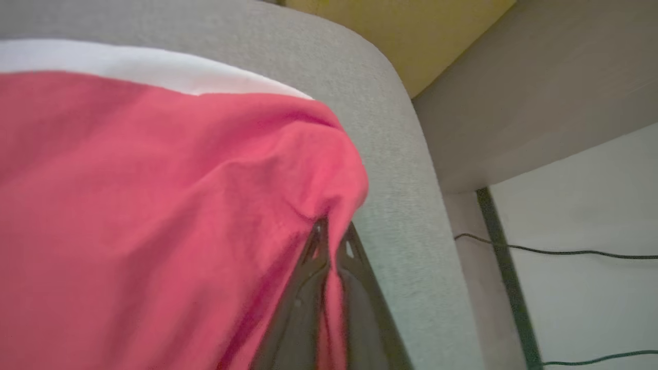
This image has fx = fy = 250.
the spot at (550, 34) z distance from camera - 0.331 m.
depth reading for the spot at (494, 65) - 0.409 m.
the spot at (433, 53) depth - 0.403 m.
the spot at (465, 152) camera range - 0.494 m.
the spot at (436, 34) depth value - 0.364 m.
depth reading for the spot at (432, 18) - 0.335 m.
